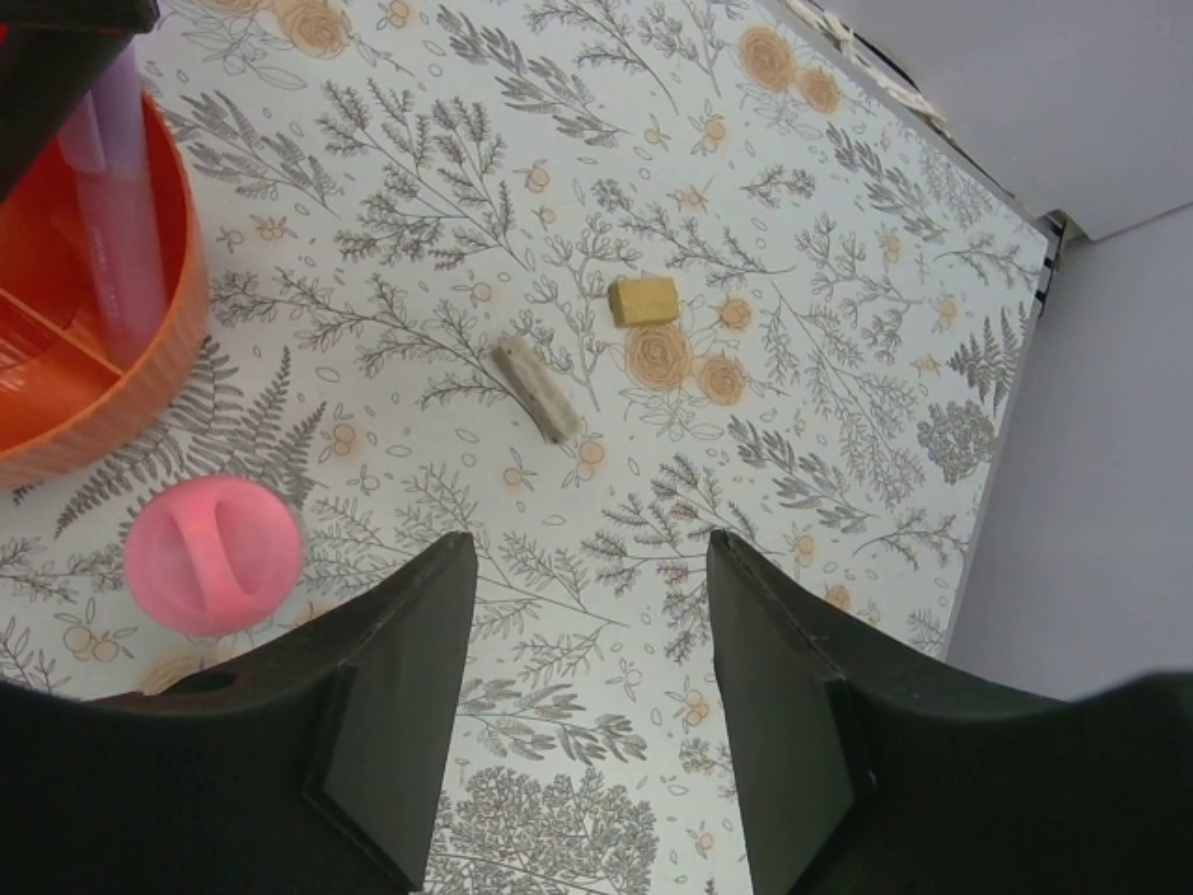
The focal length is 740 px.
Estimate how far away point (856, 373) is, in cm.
43.8
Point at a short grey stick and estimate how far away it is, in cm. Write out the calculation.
Location: (535, 390)
Edge pixels: (500, 340), (570, 439)
Apparent span = sqrt((570 - 500)^2 + (439 - 340)^2) = 121 px
Real span ≈ 5.5 cm
Distance from the camera = focal length * real span / apparent span = 740 * 5.5 / 121 = 33.6 cm
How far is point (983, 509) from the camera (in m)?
0.479
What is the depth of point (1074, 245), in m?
0.556
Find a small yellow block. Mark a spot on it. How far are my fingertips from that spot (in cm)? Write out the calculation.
Where the fingertips would meet: at (590, 550), depth ≈ 14.9 cm
Small yellow block: at (647, 301), depth ≈ 37.2 cm
Ahead = object depth - fingertip depth = 37.2 - 14.9 = 22.3 cm
Right of the fingertips ≈ 2.7 cm
Down from the fingertips ≈ -9.7 cm
Distance = sqrt(ahead^2 + right^2 + down^2) = sqrt(22.3^2 + 2.7^2 + (-9.7)^2) = 24.5 cm
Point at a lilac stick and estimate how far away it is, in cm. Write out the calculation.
Location: (118, 207)
Edge pixels: (80, 211), (154, 201)
Apparent span = sqrt((154 - 80)^2 + (211 - 201)^2) = 75 px
Real span ≈ 2.2 cm
Distance from the camera = focal length * real span / apparent span = 740 * 2.2 / 75 = 21.7 cm
